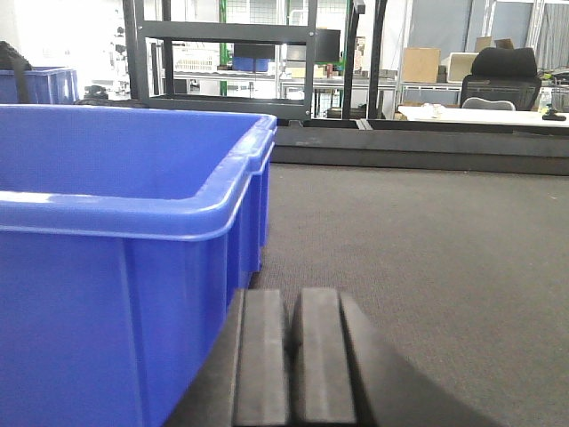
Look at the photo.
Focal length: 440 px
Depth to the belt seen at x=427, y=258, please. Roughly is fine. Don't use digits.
twenty-two inches
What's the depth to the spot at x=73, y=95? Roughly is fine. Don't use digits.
seventy-three inches
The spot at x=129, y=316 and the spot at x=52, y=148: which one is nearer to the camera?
the spot at x=129, y=316
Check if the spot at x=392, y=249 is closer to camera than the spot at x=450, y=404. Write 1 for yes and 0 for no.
0
